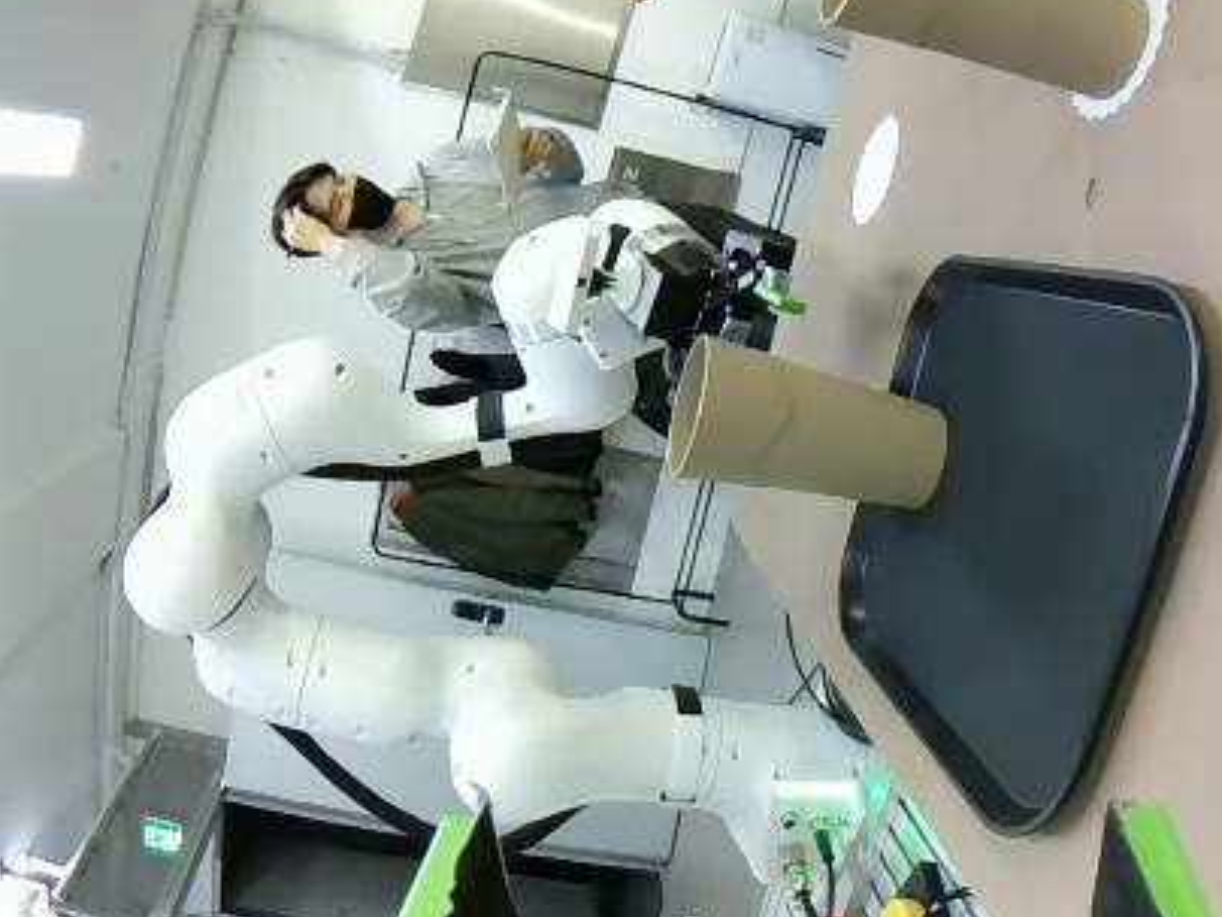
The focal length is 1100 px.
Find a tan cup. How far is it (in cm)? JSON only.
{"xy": [763, 419], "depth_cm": 61.6}
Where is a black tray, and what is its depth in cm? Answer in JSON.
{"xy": [993, 600], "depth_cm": 57.2}
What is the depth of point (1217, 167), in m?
0.44
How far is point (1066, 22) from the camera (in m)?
0.50
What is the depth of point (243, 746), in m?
4.12
